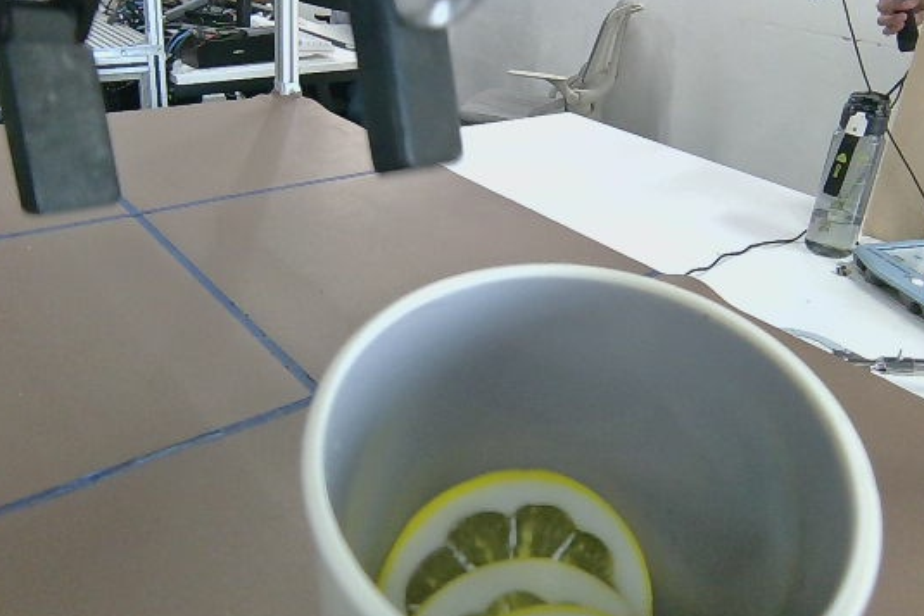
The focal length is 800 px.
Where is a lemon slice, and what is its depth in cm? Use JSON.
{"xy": [515, 513], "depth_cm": 13.6}
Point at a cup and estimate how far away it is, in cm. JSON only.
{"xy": [619, 380], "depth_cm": 14.9}
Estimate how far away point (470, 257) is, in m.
0.838
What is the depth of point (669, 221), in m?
1.260
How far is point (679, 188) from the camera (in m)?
1.416
